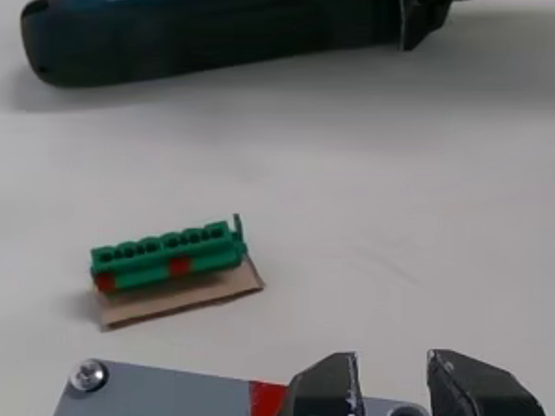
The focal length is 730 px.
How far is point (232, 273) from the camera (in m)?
0.24
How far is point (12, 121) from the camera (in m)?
0.29
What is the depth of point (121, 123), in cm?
29.2
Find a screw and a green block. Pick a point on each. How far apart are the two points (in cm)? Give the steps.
Screw: at (90, 374), depth: about 15.0 cm
Green block: at (214, 247), depth: about 22.5 cm
Gap in the image plane: about 3.6 cm
Depth gap = 22.5 - 15.0 = 7.5 cm
Total distance = sqrt(gap in the image plane^2 + depth gap^2) = sqrt(3.6^2 + 7.5^2) = 8.3 cm
